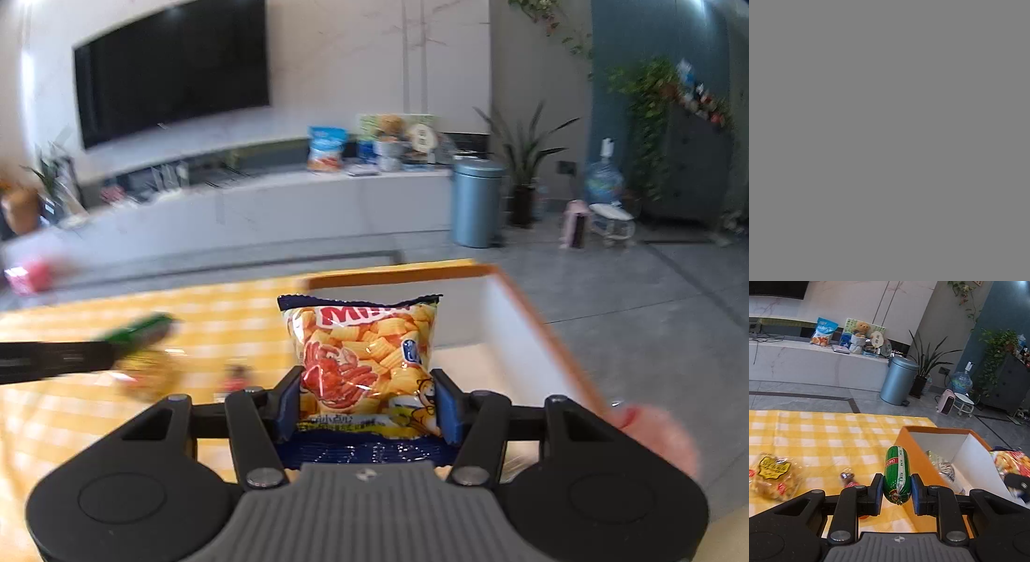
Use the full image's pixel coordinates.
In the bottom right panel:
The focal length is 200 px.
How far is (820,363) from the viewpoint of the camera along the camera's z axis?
1504 mm

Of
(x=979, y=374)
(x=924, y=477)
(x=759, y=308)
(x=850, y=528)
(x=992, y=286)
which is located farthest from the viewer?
(x=979, y=374)

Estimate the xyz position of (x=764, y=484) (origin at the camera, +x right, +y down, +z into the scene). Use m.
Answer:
(-0.189, 0.091, 0.242)

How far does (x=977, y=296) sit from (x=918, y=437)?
7.869 ft

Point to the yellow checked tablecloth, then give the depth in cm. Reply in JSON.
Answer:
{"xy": [792, 435], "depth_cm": 40.5}

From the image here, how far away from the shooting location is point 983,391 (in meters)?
2.531

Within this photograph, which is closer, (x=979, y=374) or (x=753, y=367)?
(x=753, y=367)

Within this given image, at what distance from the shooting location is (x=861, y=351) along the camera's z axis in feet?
5.565

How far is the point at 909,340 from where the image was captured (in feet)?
6.457

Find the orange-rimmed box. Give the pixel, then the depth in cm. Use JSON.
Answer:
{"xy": [953, 430], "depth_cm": 43.7}

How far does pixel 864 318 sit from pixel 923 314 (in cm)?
62.8

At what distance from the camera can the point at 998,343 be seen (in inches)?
86.62

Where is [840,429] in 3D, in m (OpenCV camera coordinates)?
(-0.123, 0.018, 0.487)

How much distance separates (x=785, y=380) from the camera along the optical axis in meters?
1.448

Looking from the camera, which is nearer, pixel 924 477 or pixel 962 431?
pixel 924 477

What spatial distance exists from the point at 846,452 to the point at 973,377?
8.441 feet

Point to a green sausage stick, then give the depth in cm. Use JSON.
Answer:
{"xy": [897, 474], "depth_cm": 12.8}

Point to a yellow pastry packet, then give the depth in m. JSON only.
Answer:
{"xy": [771, 477], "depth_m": 0.260}

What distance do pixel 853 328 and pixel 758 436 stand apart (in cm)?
155.3

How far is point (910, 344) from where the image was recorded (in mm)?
1990

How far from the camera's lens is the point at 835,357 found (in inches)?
60.23
